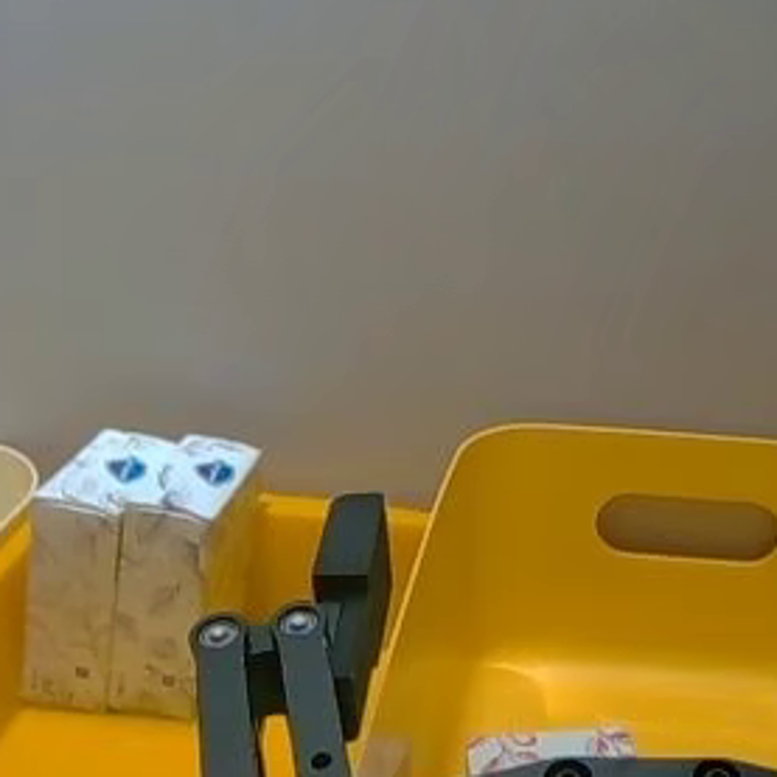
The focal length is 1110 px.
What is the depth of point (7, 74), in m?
0.451
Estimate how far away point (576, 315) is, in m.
0.466
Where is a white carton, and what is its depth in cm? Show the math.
Pixel: (113, 472)
Endpoints: (41, 703), (114, 429)
Size in the image = √((114 - 41)² + (703 - 429)²) = 284 px
Real size ≈ 11.4 cm
Depth = focal length × real size / size in the image = 1110 × 11.4 / 284 = 44.6 cm
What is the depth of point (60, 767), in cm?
42.2
